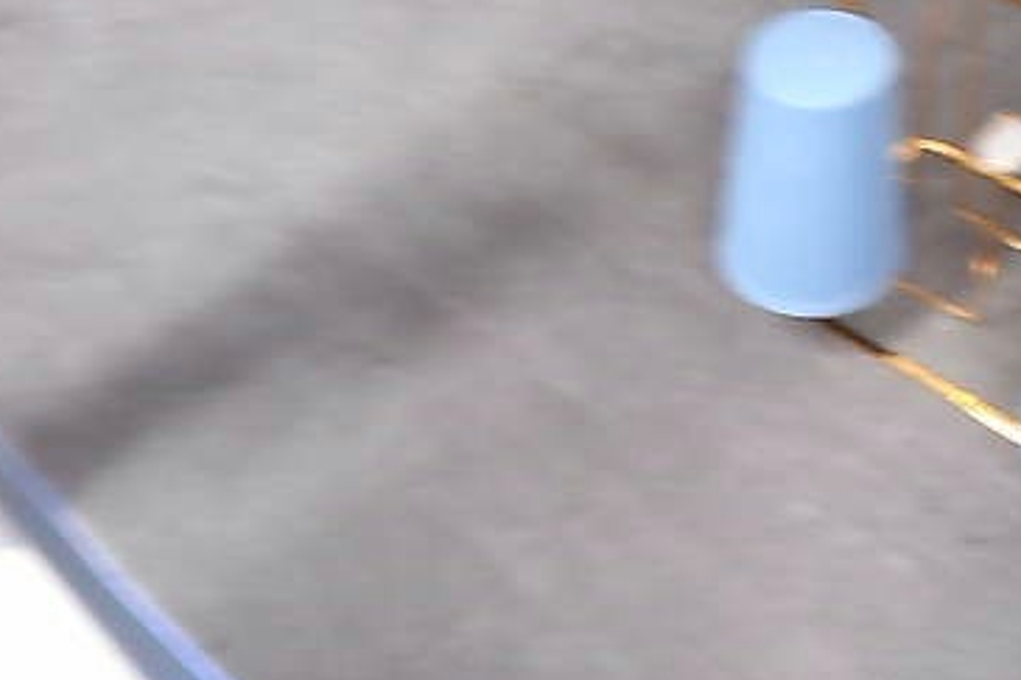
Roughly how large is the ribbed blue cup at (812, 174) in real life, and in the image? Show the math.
Real size ≈ 12.7 cm
Opposite edges: (812, 9), (812, 317)
Apparent size = 317 − 9 = 308 px
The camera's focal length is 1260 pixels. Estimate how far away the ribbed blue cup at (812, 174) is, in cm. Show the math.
Distance = focal length × real size / apparent size = 1260 × 12.7 / 308 = 52.0 cm
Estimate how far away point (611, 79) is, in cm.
70.6
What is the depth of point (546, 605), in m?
0.54
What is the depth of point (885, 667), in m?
0.51
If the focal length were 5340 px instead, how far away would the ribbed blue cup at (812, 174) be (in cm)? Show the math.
Distance = focal length × real size / apparent size = 5340 × 12.7 / 308 = 220.2 cm
